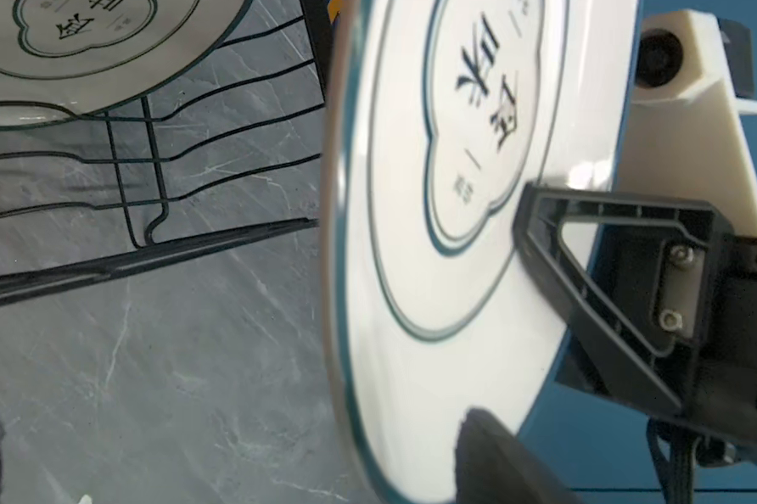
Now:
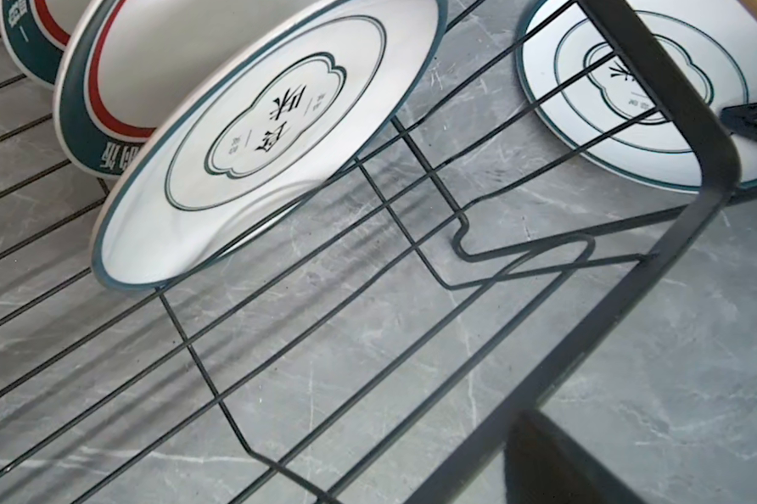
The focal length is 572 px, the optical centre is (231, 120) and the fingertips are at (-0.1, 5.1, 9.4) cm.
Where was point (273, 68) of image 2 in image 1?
out of view
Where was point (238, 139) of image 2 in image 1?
out of view
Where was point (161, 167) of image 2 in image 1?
out of view
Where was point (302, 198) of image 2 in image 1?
[50, 123]
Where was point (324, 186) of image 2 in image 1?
[72, 121]
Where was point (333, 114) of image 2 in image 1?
[123, 52]
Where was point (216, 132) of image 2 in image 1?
out of view
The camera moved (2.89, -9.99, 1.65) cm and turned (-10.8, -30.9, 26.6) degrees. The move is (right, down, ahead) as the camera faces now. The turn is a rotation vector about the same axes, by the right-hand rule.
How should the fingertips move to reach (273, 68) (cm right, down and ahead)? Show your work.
In image 1: out of view, so can't triangulate
Estimated depth ≈ 21.4 cm
Right of the camera = (x - centre x) · depth / focal length = (273 - 231) · 21.4 / 572 = 1.6 cm
Down from the camera = (y - centre y) · depth / focal length = (68 - 120) · 21.4 / 572 = -1.9 cm
Offset = (right, down, depth) - fingertips = (1.6, -1.9, 21.4) - (-0.1, 5.1, 9.4) = (1.7, -7.0, 12.0) cm
Between the fingers? no
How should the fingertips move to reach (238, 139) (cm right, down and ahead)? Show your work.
In image 1: out of view, so can't triangulate
Estimated depth ≈ 24.2 cm
Right of the camera = (x - centre x) · depth / focal length = (238 - 231) · 24.2 / 572 = 0.3 cm
Down from the camera = (y - centre y) · depth / focal length = (139 - 120) · 24.2 / 572 = 0.8 cm
Offset = (right, down, depth) - fingertips = (0.3, 0.8, 24.2) - (-0.1, 5.1, 9.4) = (0.4, -4.3, 14.8) cm
Between the fingers? no
